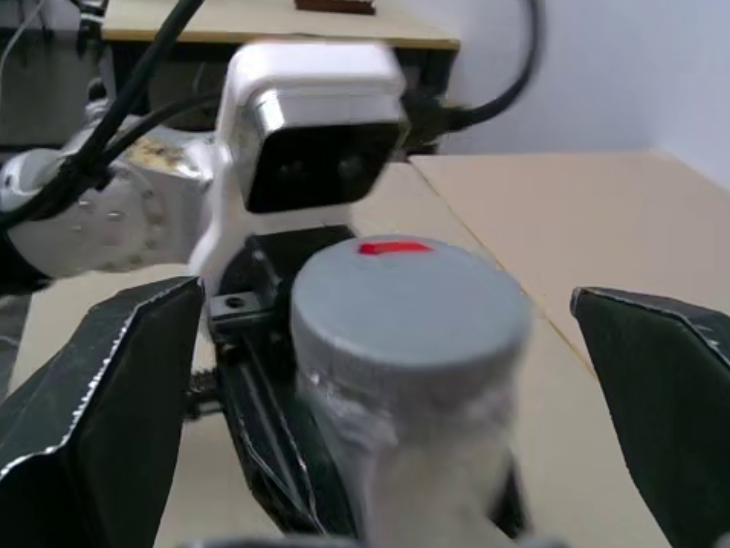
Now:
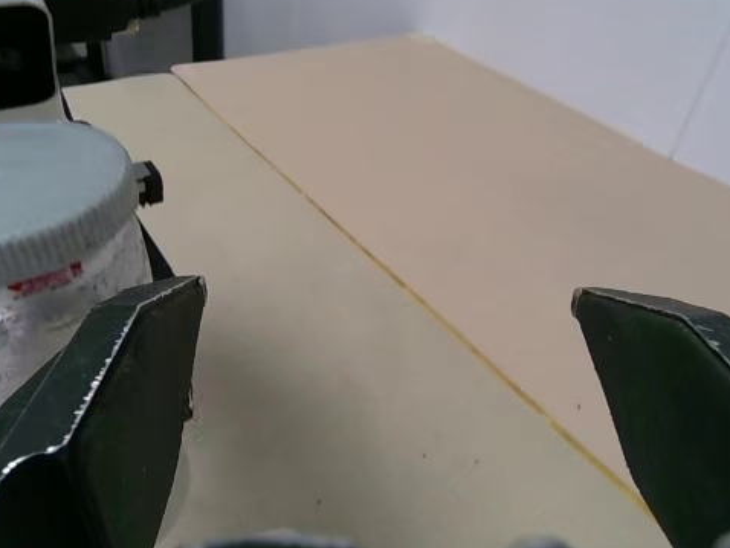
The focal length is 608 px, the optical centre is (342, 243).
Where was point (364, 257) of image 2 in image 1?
[581, 389]
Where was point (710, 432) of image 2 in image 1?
on the gripper
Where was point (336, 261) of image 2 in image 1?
[550, 389]
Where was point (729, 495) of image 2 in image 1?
on the gripper
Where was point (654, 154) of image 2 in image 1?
out of view
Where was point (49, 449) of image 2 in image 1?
on the gripper
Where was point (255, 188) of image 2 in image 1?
hidden
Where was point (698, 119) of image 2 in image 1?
out of view
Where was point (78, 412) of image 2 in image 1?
on the gripper
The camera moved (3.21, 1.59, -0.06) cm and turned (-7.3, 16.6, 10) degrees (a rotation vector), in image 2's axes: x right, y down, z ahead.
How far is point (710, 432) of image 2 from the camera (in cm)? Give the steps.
Match in image 1: it moves with the camera, so can't triangulate
Depth by eye ≈ 6.8 cm
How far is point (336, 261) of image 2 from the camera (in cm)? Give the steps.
Match in image 1: (550, 389)
Lens distortion: small
With the camera's turn undone = (550, 389) rotated by (7.3, -16.6, -10) degrees = (379, 283)
Disparity in x = 379 - 336 = 43 px
Pixels from centre = 379 - 342 = 37 px
Depth = (focal length * move right - pixels from centre * move ahead) / disparity = (608 * 3.21 - 37 * (-0.06)) / 43 = (1951.68 - (-2.22)) / 43 = 1953.9 / 43 = 45.4 cm
